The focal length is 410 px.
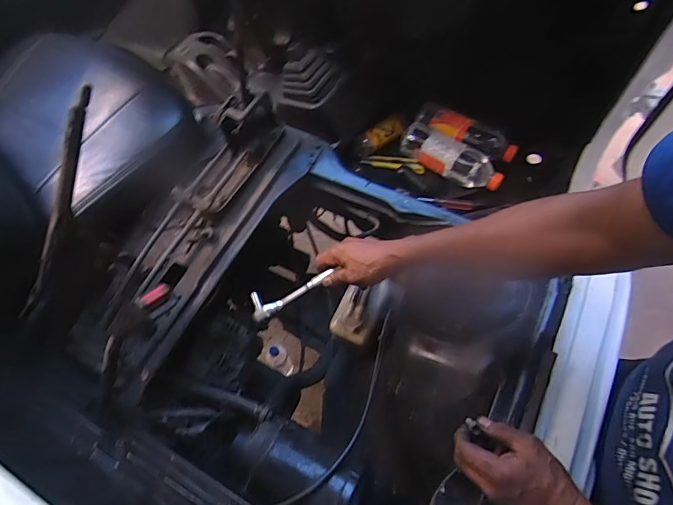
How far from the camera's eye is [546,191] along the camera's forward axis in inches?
38.72

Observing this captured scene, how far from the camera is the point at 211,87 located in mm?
1021

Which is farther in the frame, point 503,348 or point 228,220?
point 228,220

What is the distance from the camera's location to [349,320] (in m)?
0.696

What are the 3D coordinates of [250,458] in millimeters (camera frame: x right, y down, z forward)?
(-125, 299, 604)

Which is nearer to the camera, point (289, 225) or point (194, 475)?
point (194, 475)

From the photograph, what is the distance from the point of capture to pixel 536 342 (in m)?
0.579

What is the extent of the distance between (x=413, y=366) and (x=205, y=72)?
84.8 centimetres

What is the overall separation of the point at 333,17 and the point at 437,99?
31.0cm

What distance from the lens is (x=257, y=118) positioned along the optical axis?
0.702 metres

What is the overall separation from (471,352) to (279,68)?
920mm

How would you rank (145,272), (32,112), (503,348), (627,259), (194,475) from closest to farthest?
1. (627,259)
2. (194,475)
3. (503,348)
4. (145,272)
5. (32,112)

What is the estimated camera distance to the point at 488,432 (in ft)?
1.609

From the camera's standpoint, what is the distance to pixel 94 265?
58.5cm

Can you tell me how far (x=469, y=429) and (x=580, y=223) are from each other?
277 millimetres

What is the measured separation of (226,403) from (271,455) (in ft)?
0.355

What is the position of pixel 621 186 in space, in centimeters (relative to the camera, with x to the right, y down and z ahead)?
(27.2, -6.4, 39.6)

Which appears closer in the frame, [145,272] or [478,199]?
[145,272]

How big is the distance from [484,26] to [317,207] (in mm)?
526

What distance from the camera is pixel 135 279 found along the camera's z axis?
647 millimetres

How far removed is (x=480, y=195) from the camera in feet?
3.035

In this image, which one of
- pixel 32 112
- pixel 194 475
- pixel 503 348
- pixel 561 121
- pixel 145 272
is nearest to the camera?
pixel 194 475

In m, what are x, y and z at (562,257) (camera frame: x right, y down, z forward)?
(0.235, 0.005, 0.431)
